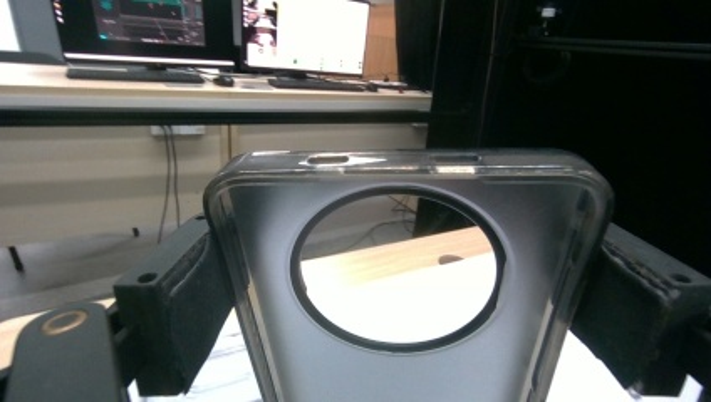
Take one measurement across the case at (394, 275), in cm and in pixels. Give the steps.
Real size ≈ 7.5 cm
Edge pixels: (230, 275), (586, 275)
Size in pixels = 586 − 230 = 356 px
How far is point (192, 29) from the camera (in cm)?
145.4
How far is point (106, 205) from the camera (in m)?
1.225
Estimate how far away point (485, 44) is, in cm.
137.0
